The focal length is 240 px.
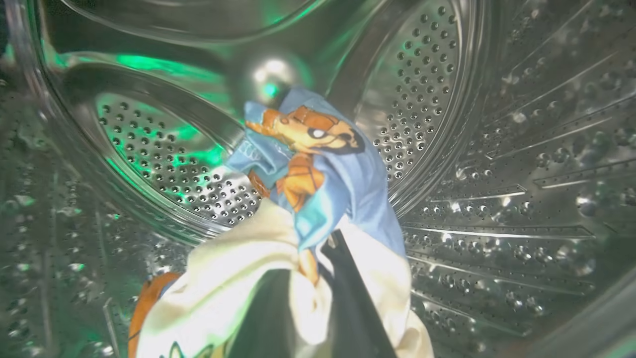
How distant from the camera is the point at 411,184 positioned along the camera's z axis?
0.34m
